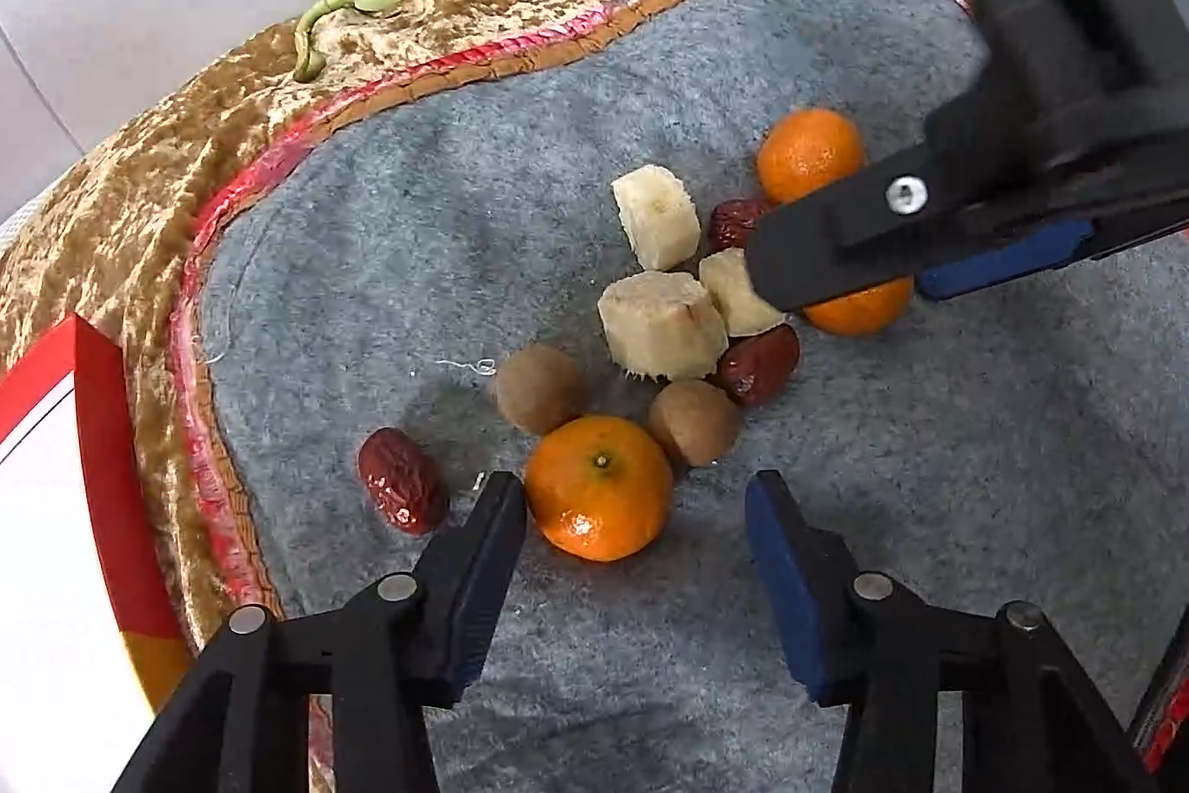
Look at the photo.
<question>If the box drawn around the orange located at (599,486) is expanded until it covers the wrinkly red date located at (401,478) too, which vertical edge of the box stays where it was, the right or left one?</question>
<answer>right</answer>
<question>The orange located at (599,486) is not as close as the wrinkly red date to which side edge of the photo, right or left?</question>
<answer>left</answer>
